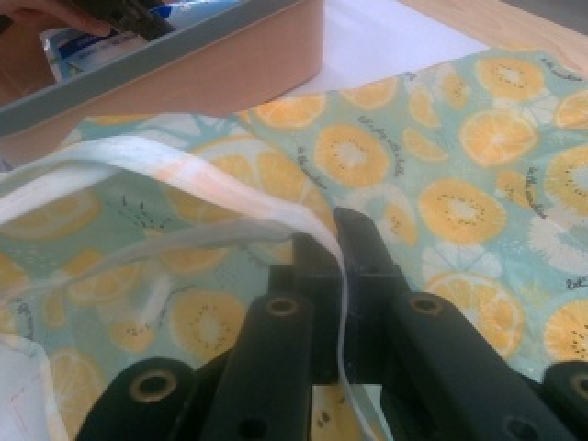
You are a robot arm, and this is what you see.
Operator: Taking depth into account, what's the distance between the spot at pixel (41, 331) and the tray @ (208, 74)? I need it in metres. Answer in JSON.
Robot: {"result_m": 0.187}
Operator: In three-dimensional space, how far apart are the cloth bag @ (500, 173) and the spot at pixel (2, 350)? I need it in metres. Answer in JSON.
Robot: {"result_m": 0.300}
Operator: I want to know how far the spot at pixel (418, 283) is from the camera. I need it in metres. Answer in JSON.
Robot: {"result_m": 0.202}
